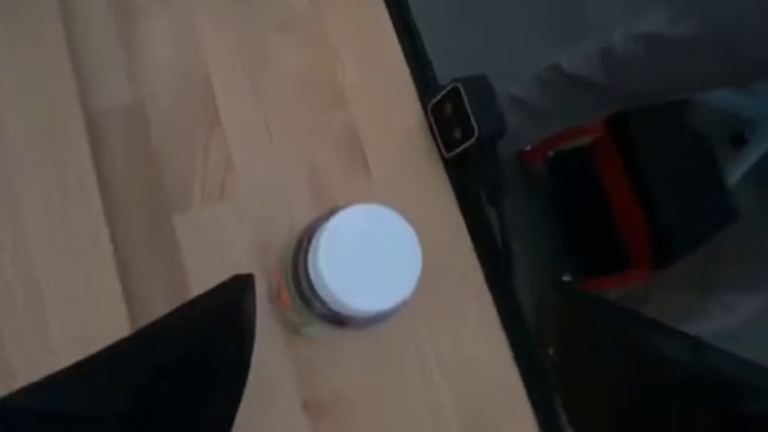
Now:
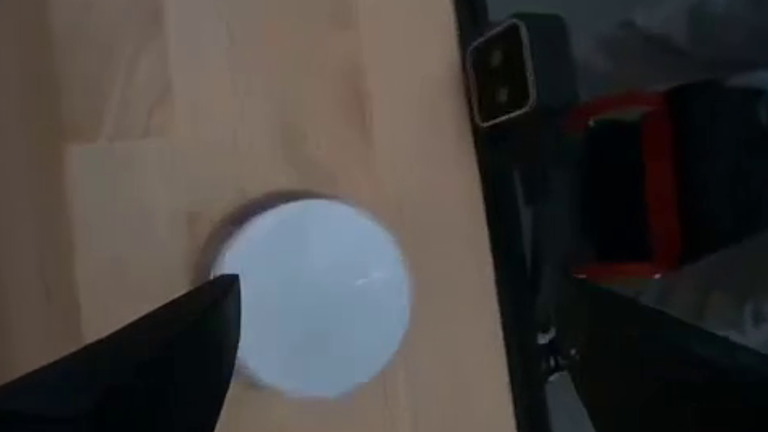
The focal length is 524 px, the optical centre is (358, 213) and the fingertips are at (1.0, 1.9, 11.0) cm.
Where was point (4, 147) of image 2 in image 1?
[134, 226]
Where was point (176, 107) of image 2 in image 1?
[238, 174]
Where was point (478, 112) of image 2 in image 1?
[443, 146]
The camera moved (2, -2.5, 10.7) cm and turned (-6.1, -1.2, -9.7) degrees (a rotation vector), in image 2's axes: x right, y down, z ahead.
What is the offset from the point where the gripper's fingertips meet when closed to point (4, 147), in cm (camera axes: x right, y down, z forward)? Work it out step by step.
Same point in image 1: (134, 226)
Lens distortion: small
With the camera's turn undone = (134, 226) rotated by (6.1, 1.2, 9.7) degrees = (151, 133)
Shift in x = 151 - 4 = 147 px
Pixels from centre = 151 - 358 = -207 px
Depth = (focal length * move right - pixels from centre * move ahead) / shift = (524 * 2 - (-207) * 10.7) / 147 = (1048 - (-2214.9)) / 147 = 3262.9 / 147 = 22.2 cm
Right of the camera ≈ -15.2 cm
Down from the camera ≈ -2.8 cm
From the fingertips = (right, down, depth) - fingertips = (-15.2, -2.8, 22.2) - (1.0, 1.9, 11.0) = (-16.2, -4.7, 11.2) cm
Between the fingers? no
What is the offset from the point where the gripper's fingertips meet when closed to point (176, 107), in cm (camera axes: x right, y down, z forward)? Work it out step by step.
Same point in image 1: (238, 174)
Lens distortion: small
With the camera's turn undone = (238, 174) rotated by (6.1, 1.2, 9.7) degrees = (261, 99)
Shift in x = 261 - 176 = 85 px
Pixels from centre = 261 - 358 = -97 px
Depth = (focal length * move right - pixels from centre * move ahead) / shift = (524 * 2 - (-97) * 10.7) / 85 = (1048 - (-1037.9)) / 85 = 2085.9 / 85 = 24.5 cm
Right of the camera = (x - centre x) * depth / focal length = (176 - 358) * 24.5 / 524 = -8.5 cm
Down from the camera = (y - centre y) * depth / focal length = (107 - 213) * 24.5 / 524 = -5.0 cm
From the fingertips = (right, down, depth) - fingertips = (-8.5, -5.0, 24.5) - (1.0, 1.9, 11.0) = (-9.5, -6.9, 13.5) cm
Between the fingers? no
